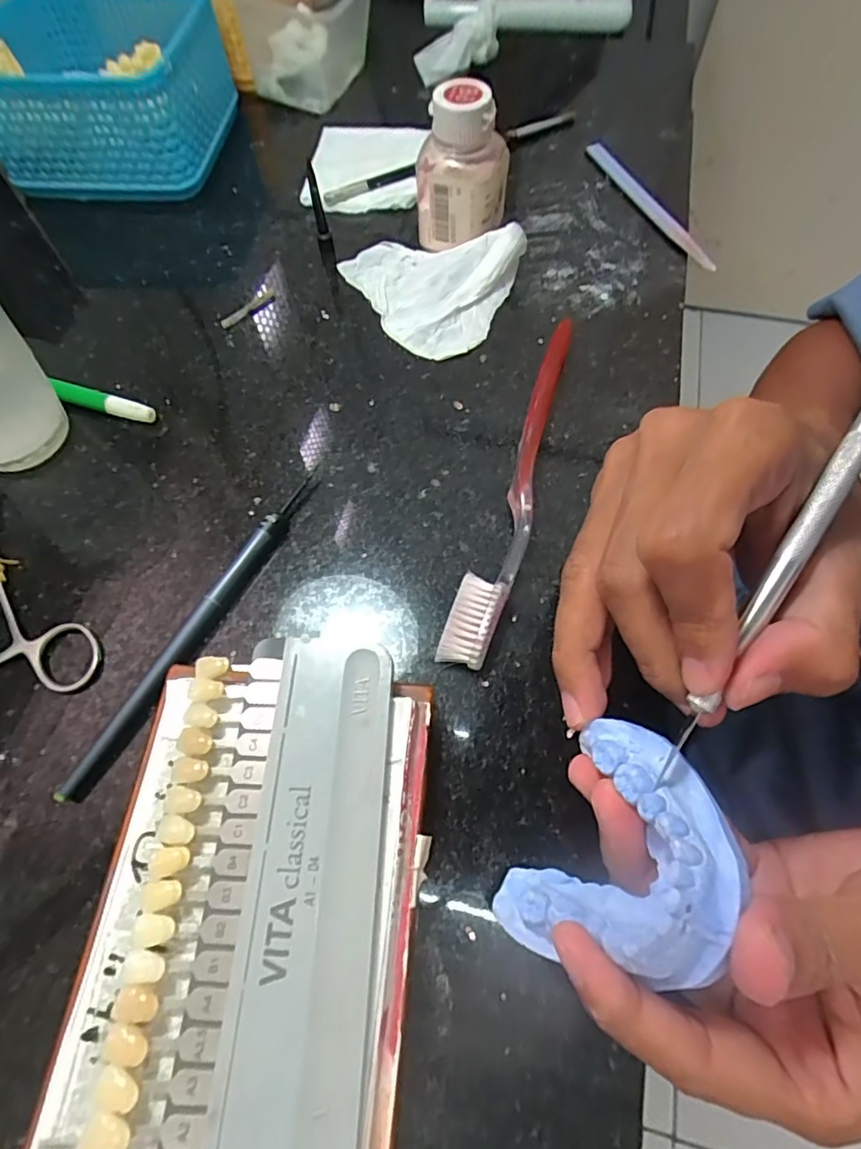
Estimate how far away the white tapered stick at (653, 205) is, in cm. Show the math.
Edges: (588, 145), (713, 271)
Actual size across the line of sight: about 10.9 cm
Size in pixels = sqrt((713 - 588)^2 + (271 - 145)^2) = 177 px
Focal length: about 550 px
Distance = focal length * actual size / size in pixels = 550 * 10.9 / 177 = 33.9 cm
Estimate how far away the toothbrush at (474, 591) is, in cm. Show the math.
Edges: (571, 320), (447, 663)
Actual size across the line of sight: about 16.2 cm
Size in pixels = sqrt((571 - 447)^2 + (663 - 320)^2) = 365 px
Distance = focal length * actual size / size in pixels = 550 * 16.2 / 365 = 24.4 cm
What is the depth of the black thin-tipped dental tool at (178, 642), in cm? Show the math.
Edges: (315, 474), (64, 802)
Actual size across the line of sight: about 16.5 cm
Size in pixels = sqrt((315 - 64)^2 + (802 - 474)^2) = 413 px
Distance = focal length * actual size / size in pixels = 550 * 16.5 / 413 = 22.0 cm
